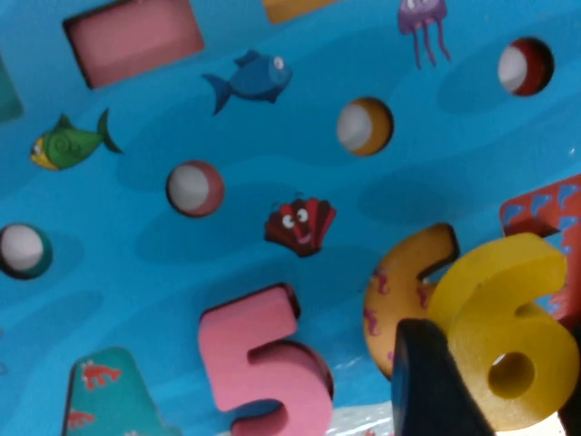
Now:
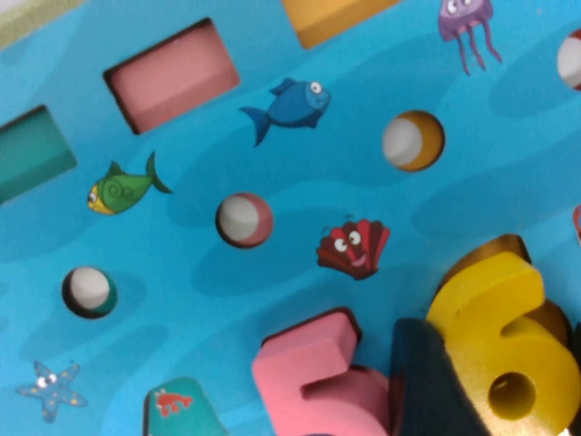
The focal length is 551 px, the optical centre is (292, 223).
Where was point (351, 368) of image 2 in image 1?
[288, 344]
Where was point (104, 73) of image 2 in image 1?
[64, 21]
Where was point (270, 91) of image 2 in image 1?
[234, 61]
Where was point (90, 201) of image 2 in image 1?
[33, 153]
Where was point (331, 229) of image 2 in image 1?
[281, 205]
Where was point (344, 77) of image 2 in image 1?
[306, 57]
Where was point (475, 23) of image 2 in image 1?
[430, 20]
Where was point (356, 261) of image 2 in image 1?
[301, 238]
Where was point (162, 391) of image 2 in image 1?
[90, 362]
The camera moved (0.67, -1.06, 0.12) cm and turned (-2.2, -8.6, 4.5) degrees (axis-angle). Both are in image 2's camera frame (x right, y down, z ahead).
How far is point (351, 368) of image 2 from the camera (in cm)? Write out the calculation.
In image 1: (288, 344)
Lens distortion: small
With the camera's turn undone = (288, 344) rotated by (2.2, 8.6, -4.5) degrees = (380, 320)
Shift in y = 320 - 368 = -48 px
Pixels from centre = 320 - 223 = 97 px
Depth = (focal length * move down - pixels from centre * move ahead) / shift = (551 * (-1.06) - 97 * 0.12) / (-48) = (-584.06 - 11.64) / (-48) = -595.7 / (-48) = 12.4 cm
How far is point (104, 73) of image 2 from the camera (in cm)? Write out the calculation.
In image 1: (64, 21)
Lens distortion: small
With the camera's turn undone = (64, 21) rotated by (2.2, 8.6, -4.5) degrees = (138, 22)
Shift in y = 22 - 73 = -51 px
Pixels from centre = 22 - 223 = -201 px
Depth = (focal length * move down - pixels from centre * move ahead) / shift = (551 * (-1.06) - (-201) * 0.12) / (-51) = (-584.06 - (-24.12)) / (-51) = -559.94 / (-51) = 11.0 cm
